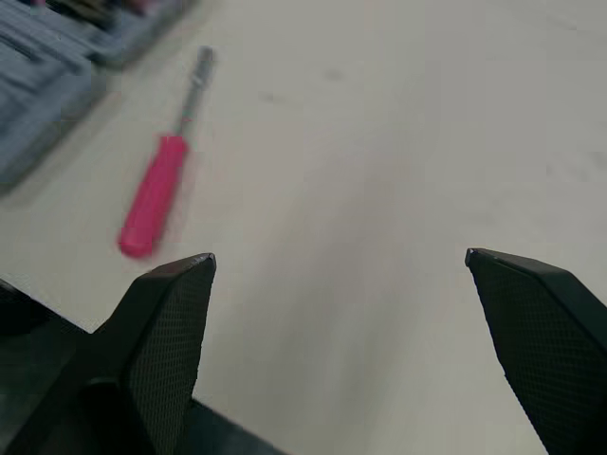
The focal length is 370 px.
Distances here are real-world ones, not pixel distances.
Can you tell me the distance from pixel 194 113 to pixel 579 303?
27.0cm

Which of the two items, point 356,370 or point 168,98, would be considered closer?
point 356,370

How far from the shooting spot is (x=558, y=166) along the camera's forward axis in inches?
11.26

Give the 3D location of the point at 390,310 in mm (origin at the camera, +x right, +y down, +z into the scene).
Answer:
(52, 50, 229)

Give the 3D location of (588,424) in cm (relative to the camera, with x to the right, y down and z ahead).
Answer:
(4.6, 3.2, 6.1)

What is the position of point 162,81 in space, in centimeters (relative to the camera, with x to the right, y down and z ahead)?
(-11.1, -11.5, 28.7)

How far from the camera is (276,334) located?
22.7cm

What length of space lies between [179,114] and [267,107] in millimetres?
66

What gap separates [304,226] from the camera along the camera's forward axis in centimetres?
25.4

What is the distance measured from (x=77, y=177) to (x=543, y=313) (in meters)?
0.280

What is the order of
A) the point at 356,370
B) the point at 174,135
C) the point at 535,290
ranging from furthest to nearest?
the point at 174,135, the point at 356,370, the point at 535,290

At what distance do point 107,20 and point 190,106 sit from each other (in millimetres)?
100

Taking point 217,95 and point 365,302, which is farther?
point 217,95

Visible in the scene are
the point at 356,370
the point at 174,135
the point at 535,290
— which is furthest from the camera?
the point at 174,135

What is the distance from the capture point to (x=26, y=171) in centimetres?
25.4

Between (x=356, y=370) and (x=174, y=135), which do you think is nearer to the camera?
(x=356, y=370)

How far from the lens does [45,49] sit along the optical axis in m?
0.272

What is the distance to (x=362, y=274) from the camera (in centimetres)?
24.1

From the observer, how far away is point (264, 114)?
28.3 centimetres

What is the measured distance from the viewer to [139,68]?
290 millimetres

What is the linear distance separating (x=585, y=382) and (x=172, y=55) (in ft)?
1.071

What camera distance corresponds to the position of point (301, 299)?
0.773ft

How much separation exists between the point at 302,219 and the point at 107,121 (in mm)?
161
